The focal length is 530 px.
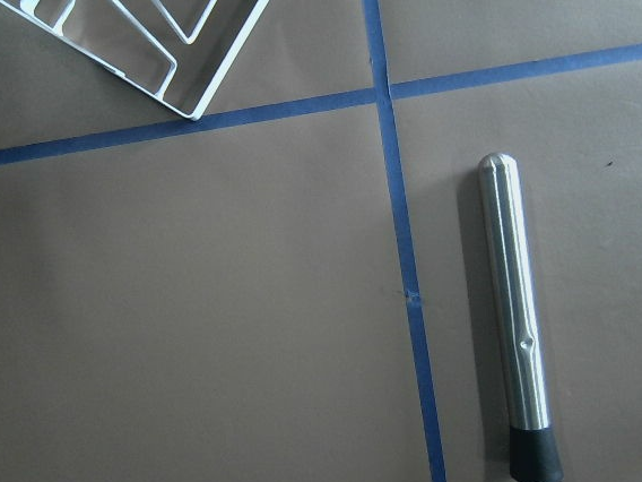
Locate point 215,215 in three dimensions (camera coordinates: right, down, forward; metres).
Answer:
(-0.070, -0.017, 0.346)

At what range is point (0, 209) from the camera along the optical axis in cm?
34.8

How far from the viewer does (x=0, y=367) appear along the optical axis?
0.355m

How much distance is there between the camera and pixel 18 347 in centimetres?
35.4

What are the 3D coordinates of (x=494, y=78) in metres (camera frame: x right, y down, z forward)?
(0.110, -0.103, 0.336)

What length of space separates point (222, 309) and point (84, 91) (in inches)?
6.67

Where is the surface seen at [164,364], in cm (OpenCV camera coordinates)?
(-10.6, 8.4, 35.3)

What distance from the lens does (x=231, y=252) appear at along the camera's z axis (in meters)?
0.347

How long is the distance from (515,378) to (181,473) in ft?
0.757

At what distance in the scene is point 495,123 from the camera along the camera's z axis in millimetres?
338

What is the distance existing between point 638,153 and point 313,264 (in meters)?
0.219

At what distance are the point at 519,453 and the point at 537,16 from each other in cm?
27.6

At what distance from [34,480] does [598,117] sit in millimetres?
449

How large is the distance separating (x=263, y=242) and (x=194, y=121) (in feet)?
0.298

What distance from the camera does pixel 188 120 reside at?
342 mm

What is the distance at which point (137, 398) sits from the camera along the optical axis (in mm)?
355

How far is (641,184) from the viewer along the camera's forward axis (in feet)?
1.113

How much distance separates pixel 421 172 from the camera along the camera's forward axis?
1.120 feet
